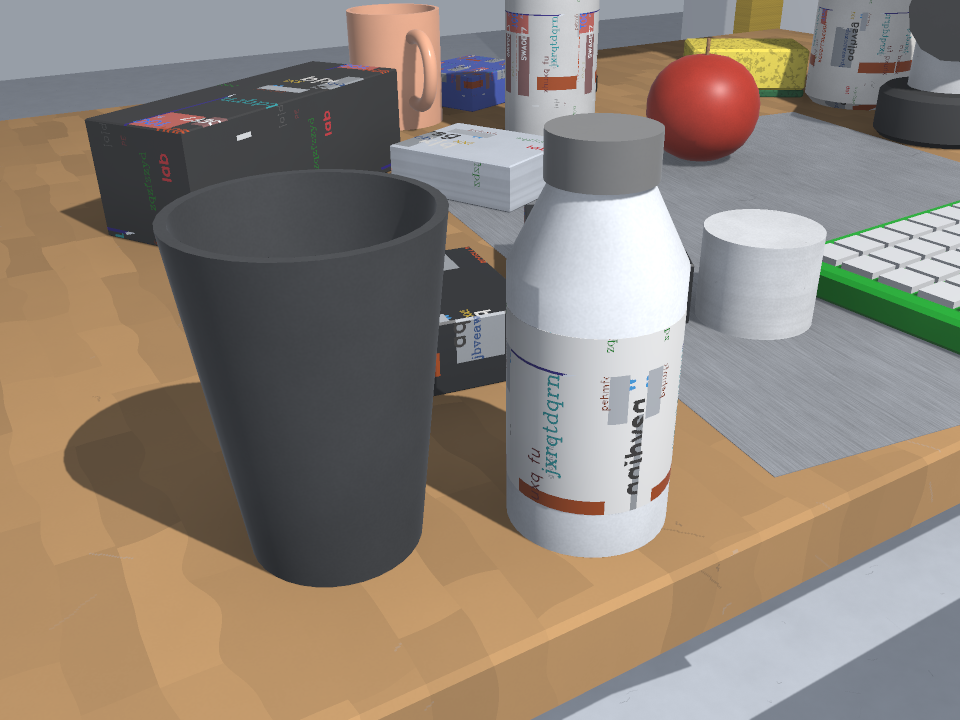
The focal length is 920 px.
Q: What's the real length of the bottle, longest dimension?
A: 4.8 inches
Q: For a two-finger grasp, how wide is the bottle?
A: 1.8 inches
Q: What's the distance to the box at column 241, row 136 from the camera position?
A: 19.0 inches
